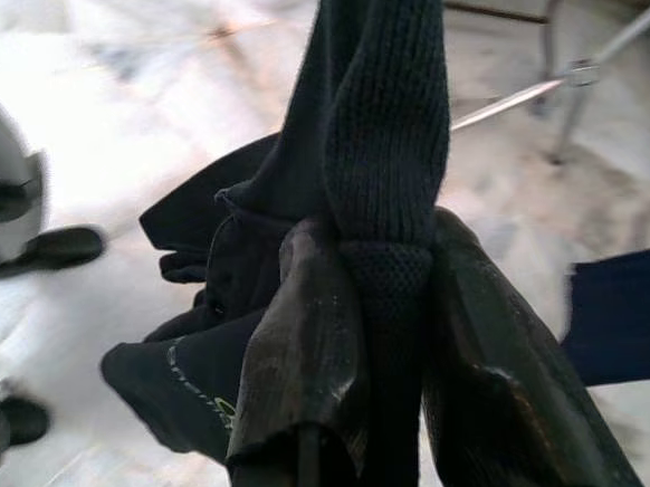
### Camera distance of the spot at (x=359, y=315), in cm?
6.4

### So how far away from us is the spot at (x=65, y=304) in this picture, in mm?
735

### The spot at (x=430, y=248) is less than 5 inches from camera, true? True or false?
True.

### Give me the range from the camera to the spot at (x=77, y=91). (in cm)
86.7

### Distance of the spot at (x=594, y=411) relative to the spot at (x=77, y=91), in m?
1.008

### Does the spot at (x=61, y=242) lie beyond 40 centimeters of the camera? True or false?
True.

